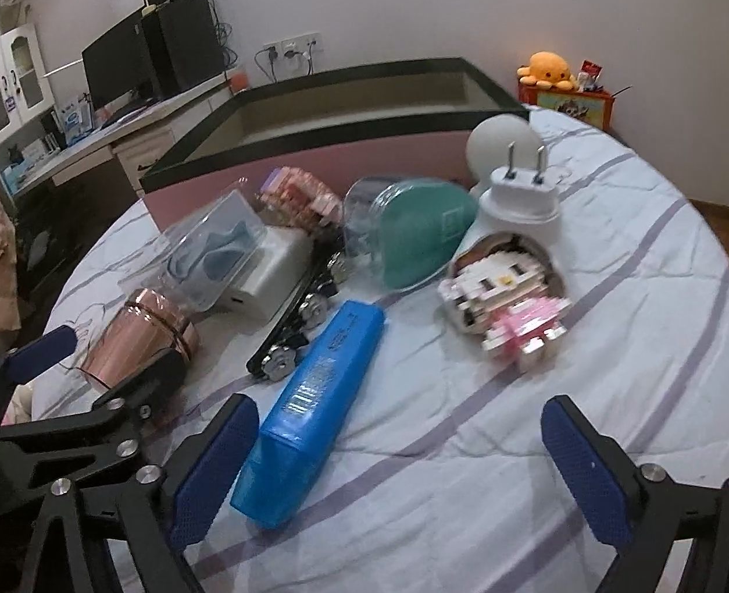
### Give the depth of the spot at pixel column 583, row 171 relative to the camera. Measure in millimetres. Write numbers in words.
Two hundred twenty-nine millimetres.

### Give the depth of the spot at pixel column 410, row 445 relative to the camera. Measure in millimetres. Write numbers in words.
One hundred nineteen millimetres.

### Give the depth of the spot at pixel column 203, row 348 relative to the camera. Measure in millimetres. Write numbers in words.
One hundred seventy-one millimetres.

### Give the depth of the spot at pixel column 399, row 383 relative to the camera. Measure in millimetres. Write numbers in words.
One hundred thirty-nine millimetres.

